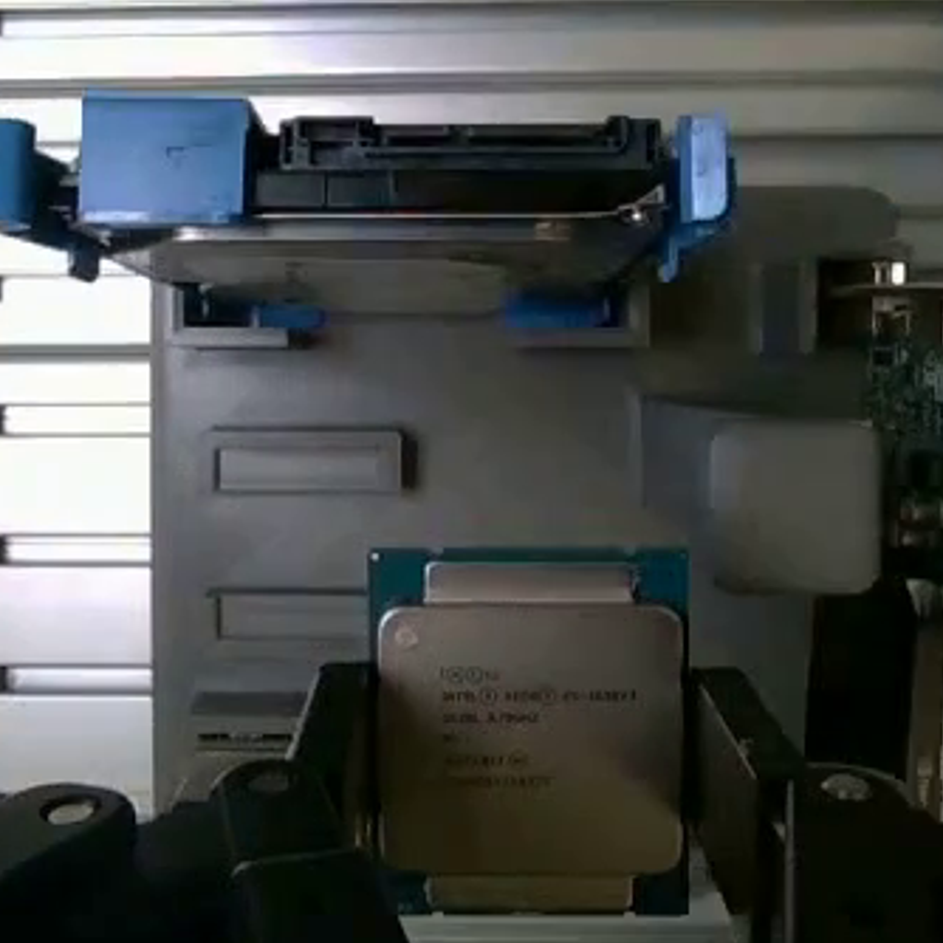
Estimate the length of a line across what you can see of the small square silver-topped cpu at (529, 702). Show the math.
Real size ≈ 3.5 cm
Edges: (529, 605), (529, 873)
Apparent size = 873 - 605 = 268 px
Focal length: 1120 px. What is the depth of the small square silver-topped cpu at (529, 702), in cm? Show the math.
Depth = focal length * real size / apparent size = 1120 * 3.5 / 268 = 14.6 cm
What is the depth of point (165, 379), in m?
0.326
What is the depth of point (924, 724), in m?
0.250
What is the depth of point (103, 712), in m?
0.334
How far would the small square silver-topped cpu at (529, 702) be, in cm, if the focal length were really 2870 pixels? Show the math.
Depth = focal length * real size / apparent size = 2870 * 3.5 / 268 = 37.5 cm
